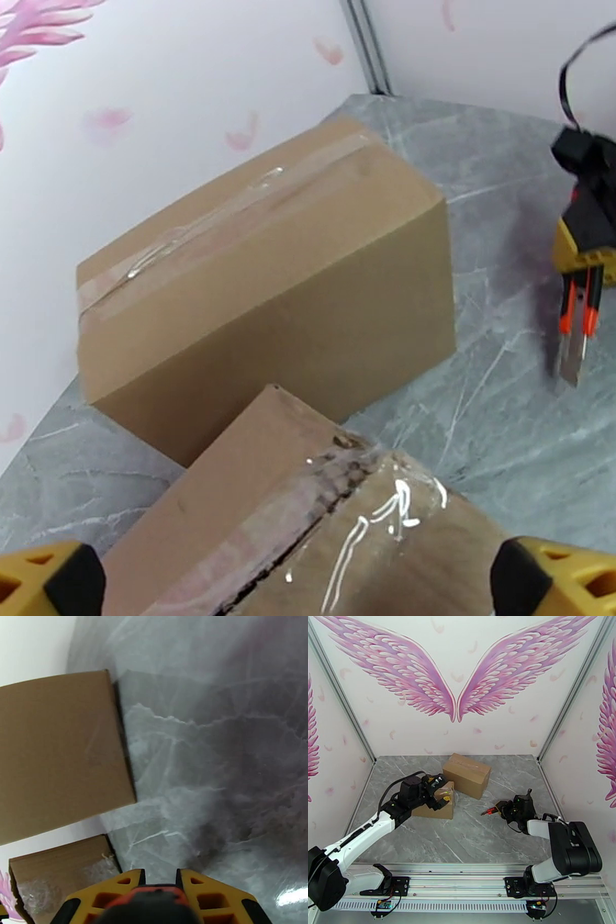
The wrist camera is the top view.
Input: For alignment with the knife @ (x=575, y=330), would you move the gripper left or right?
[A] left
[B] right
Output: [B]
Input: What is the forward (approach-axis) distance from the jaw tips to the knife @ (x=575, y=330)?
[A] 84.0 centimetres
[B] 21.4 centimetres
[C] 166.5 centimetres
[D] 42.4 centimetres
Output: [B]
